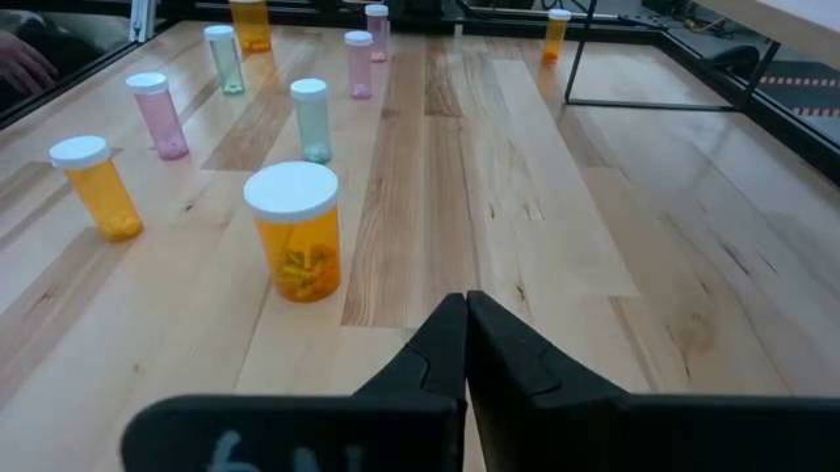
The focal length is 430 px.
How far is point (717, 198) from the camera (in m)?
0.342
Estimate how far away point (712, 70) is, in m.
0.543
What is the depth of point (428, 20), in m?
0.634
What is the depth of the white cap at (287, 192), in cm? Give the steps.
Real size ≈ 4.4 cm
Edges: (244, 192), (337, 192)
Apparent size = 337 − 244 = 93 px
Depth = focal length × real size ÷ apparent size = 430 × 4.4 ÷ 93 = 20.3 cm
